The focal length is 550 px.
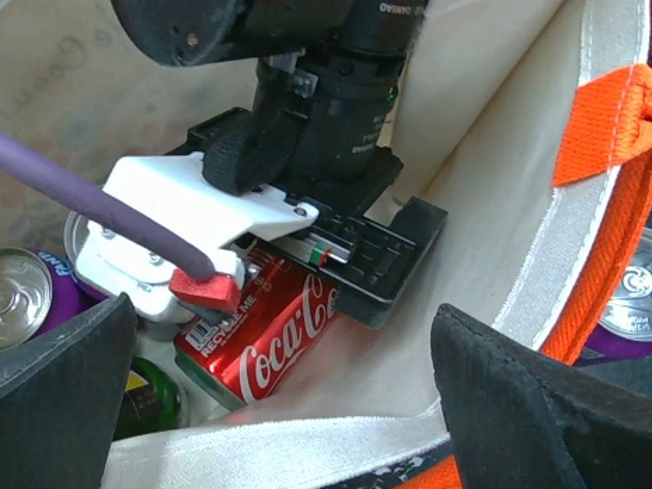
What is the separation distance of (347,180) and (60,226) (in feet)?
0.568

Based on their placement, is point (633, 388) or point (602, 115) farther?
point (633, 388)

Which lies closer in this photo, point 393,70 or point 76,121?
point 393,70

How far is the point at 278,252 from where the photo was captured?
8.65 inches

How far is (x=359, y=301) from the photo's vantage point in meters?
0.214

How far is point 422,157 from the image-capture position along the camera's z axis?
324 millimetres

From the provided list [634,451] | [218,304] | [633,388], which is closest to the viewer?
[634,451]

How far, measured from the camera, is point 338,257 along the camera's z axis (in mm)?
214

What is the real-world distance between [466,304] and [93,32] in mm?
187

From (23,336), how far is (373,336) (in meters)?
0.170

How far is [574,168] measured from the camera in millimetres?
184

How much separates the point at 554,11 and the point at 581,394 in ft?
0.635

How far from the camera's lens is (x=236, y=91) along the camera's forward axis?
30.9 centimetres

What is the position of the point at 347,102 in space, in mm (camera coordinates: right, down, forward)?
(8, -53, 208)

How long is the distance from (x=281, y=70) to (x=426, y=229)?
0.324 feet

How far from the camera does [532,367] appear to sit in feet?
0.326

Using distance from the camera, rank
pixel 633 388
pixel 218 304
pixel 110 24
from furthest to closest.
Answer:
pixel 633 388
pixel 110 24
pixel 218 304

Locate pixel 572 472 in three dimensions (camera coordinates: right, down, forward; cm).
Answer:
(3.4, 3.2, 7.7)

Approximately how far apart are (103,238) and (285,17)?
0.301 ft

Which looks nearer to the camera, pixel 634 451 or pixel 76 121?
pixel 634 451

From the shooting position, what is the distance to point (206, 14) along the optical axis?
13.4 centimetres

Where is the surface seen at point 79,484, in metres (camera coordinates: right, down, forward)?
(-0.051, 0.050, 0.109)

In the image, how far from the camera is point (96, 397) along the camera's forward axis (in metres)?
0.118
